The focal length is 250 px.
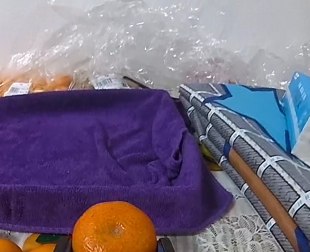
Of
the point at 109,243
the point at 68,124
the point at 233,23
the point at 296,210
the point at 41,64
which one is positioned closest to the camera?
the point at 109,243

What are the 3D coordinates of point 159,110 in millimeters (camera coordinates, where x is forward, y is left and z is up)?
(306, -6, 18)

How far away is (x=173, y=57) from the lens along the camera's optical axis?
1.418ft

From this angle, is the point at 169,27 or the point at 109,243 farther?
the point at 169,27

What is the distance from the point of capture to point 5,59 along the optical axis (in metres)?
0.459

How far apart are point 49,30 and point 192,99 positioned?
32.8 centimetres

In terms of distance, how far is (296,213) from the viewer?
5.88 inches

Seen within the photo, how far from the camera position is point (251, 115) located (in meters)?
0.283

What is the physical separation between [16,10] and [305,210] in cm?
55.2

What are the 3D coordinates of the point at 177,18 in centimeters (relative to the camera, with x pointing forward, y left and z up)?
(43.5, -4.7, 19.9)

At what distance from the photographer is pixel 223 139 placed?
24.2cm

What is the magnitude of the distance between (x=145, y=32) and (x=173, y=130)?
10.11 inches

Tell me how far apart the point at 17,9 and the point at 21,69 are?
0.137 m

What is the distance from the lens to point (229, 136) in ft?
0.741

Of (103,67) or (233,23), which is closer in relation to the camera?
(103,67)

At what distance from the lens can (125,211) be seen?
0.109m

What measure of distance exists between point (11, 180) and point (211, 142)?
0.208 metres

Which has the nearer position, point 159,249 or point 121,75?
point 159,249

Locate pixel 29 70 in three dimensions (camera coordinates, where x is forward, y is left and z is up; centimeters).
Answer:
(42.0, 22.5, 11.3)

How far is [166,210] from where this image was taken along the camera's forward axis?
165mm

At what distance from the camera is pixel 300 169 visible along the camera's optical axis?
0.650ft

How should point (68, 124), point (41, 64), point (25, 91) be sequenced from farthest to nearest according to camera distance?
1. point (41, 64)
2. point (25, 91)
3. point (68, 124)

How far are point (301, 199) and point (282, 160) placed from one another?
41mm
